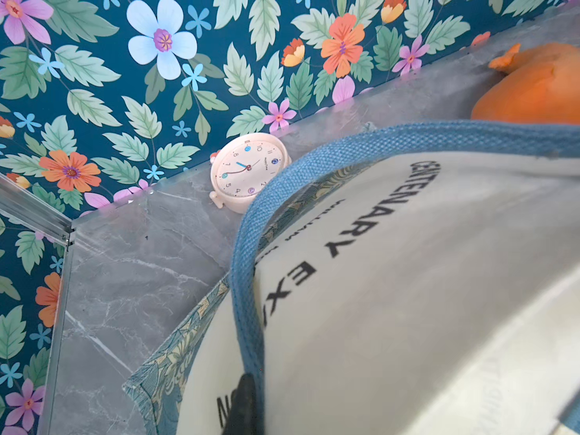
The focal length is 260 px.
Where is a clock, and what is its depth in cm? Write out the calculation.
Location: (254, 158)
Edge pixels: (212, 201), (272, 136)
Span in pixels = √((272 - 212)² + (201 - 136)²) = 88 px
Physical span ≈ 13.7 cm
Depth = focal length × physical span / span in pixels = 260 × 13.7 / 88 = 40.5 cm
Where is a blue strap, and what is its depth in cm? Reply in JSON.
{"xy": [343, 149], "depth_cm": 12.8}
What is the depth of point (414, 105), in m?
0.429
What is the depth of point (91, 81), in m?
0.370
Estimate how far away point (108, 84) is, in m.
0.378
